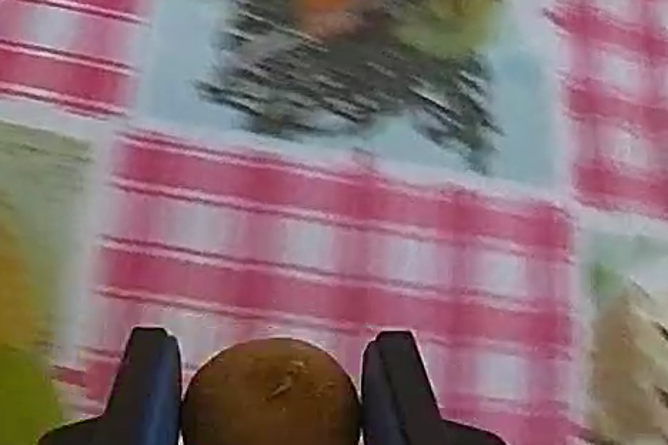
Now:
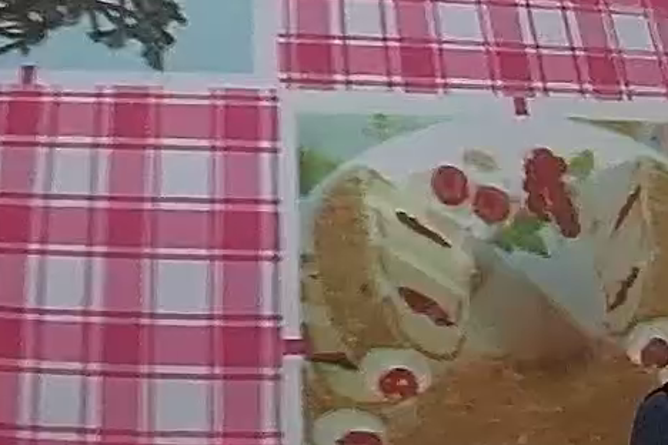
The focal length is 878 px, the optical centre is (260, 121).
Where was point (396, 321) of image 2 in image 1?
[652, 414]
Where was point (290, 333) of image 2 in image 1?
[579, 420]
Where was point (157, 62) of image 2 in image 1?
[477, 165]
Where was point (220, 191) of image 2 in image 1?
[528, 292]
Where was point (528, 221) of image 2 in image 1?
out of view
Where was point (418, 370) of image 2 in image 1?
out of view
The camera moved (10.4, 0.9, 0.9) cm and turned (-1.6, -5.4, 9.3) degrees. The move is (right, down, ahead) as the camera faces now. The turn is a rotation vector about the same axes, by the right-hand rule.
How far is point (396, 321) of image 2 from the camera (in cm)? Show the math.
In image 1: (652, 414)
Lens distortion: too large to triangulate
Estimated depth ≈ 19.0 cm
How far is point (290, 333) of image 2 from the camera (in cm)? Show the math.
In image 1: (579, 420)
Lens distortion: too large to triangulate
Estimated depth ≈ 18.8 cm
